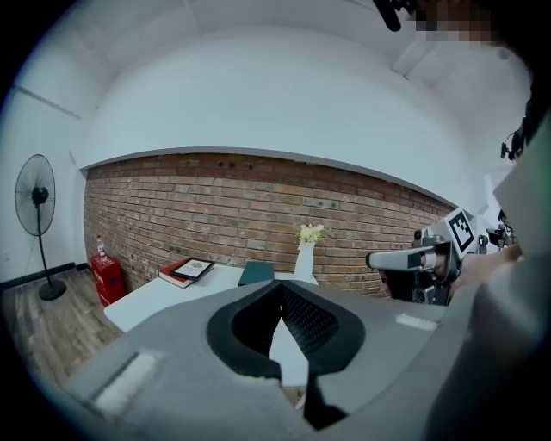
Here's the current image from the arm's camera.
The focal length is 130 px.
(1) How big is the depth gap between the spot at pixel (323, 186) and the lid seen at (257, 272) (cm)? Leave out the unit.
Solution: 17.2
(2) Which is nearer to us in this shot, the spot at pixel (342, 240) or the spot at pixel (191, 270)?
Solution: spot at pixel (191, 270)
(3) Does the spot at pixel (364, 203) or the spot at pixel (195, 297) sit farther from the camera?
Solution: spot at pixel (364, 203)
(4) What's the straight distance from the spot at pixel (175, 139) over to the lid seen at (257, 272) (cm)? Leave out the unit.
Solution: 92.2
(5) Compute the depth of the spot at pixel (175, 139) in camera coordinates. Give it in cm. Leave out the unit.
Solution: 59.8
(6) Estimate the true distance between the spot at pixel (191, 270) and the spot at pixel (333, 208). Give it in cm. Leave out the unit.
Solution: 87.5
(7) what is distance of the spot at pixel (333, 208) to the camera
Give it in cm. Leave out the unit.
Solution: 78.7
